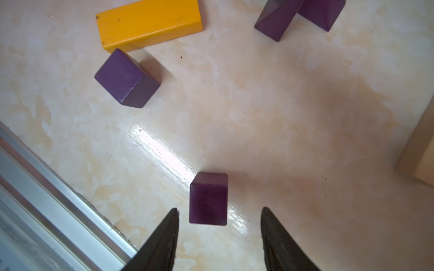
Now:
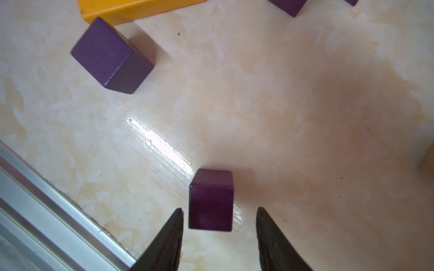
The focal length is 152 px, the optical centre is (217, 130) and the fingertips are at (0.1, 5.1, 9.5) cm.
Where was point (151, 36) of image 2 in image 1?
[158, 60]
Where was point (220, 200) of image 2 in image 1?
[216, 198]
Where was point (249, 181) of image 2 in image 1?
[242, 182]
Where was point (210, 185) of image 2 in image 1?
[207, 184]
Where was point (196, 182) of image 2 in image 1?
[195, 182]
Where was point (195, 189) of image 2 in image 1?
[194, 188]
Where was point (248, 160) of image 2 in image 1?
[242, 164]
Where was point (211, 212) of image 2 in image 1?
[208, 208]
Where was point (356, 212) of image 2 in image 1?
[341, 210]
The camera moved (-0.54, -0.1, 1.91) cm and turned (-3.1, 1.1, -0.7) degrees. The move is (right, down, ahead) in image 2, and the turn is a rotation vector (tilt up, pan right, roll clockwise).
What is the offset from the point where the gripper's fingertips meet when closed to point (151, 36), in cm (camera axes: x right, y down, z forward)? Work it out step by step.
Same point in image 1: (158, 60)
Lens distortion: small
Corrected for the turn = (158, 60) rotated by (3.1, -1.1, 0.7) degrees = (154, 48)
Shift in y = 48 - 36 = 12 px
Pixels from centre = 48 - 130 = -82 px
Depth = (focal length × move down - pixels from centre × move ahead) / shift = (152 × (-0.1) - (-82) × 1.91) / 12 = (-15.2 - (-156.62)) / 12 = 141.42 / 12 = 11.8 cm
Right of the camera ≈ -5.2 cm
Down from the camera ≈ -6.8 cm
Offset = (right, down, depth) - fingertips = (-5.2, -6.8, 11.8) - (0.1, 5.1, 9.5) = (-5.3, -11.9, 2.3) cm
Is that point where the fingertips would close? no
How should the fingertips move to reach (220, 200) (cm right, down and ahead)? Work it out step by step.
Same point in image 1: (216, 198)
Lens distortion: small
Corrected for the turn = (216, 198) rotated by (3.1, -1.1, 0.7) degrees = (212, 188)
Shift in y = 188 - 200 = -12 px
Pixels from centre = 188 - 130 = 58 px
Depth = (focal length × move down - pixels from centre × move ahead) / shift = (152 × (-0.1) - 58 × 1.91) / (-12) = (-15.2 - 110.78) / (-12) = -125.98 / (-12) = 10.5 cm
Right of the camera ≈ 0.2 cm
Down from the camera ≈ 4.6 cm
Offset = (right, down, depth) - fingertips = (0.2, 4.6, 10.5) - (0.1, 5.1, 9.5) = (0.1, -0.5, 1.0) cm
Is that point where the fingertips would close? maybe
